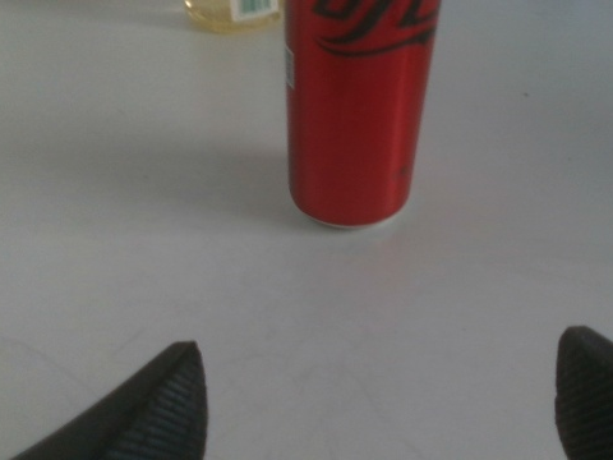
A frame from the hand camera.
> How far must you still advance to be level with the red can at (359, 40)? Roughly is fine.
The red can at (359, 40) is 10 centimeters ahead.
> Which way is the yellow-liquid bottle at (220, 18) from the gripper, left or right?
Left, I think.
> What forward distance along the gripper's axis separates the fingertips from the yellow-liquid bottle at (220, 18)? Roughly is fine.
Roughly 33 centimeters.
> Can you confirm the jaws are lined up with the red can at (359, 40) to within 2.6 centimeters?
No
